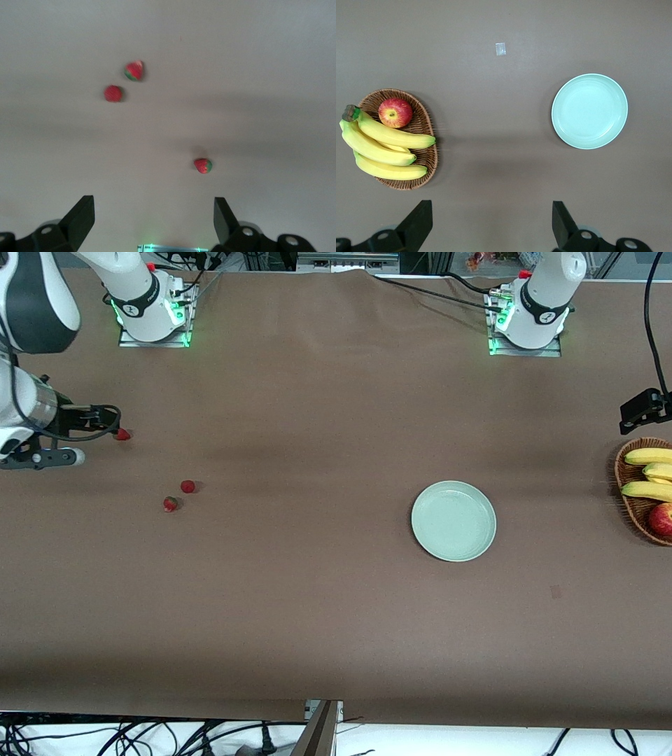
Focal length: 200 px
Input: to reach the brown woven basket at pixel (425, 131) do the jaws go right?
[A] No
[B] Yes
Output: A
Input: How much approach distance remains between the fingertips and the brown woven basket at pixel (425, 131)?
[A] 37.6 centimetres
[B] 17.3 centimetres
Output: A
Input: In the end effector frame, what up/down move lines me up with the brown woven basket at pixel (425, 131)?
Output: Up 1.9 centimetres.
